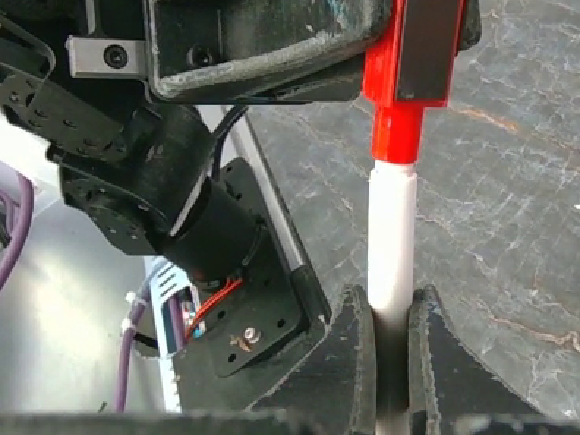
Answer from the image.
<question>Quick one: depth of the point at x=158, y=306? In inches, please. Round it. Return JSON.</question>
<answer>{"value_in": 20}</answer>
<question>The point at x=155, y=135 farther than the point at x=536, y=399 by? In inches, please. Round it. Return JSON.</question>
<answer>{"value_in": 3}</answer>
<question>Depth reading at the point at x=172, y=280? In inches, please. Round it. Return JSON.</question>
<answer>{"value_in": 20}</answer>
<question>closer one? the point at x=125, y=314 / the point at x=409, y=265
Return JSON.</question>
<answer>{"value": "point at x=409, y=265"}</answer>
<question>The point at x=352, y=116 is how far from the camera? In inches, please. Round it. Return JSON.</question>
<answer>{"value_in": 20}</answer>
<question>For the log: distance between the point at x=409, y=265 and the point at x=172, y=280? In inches, please. Round it. Return JSON.</question>
<answer>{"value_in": 16}</answer>
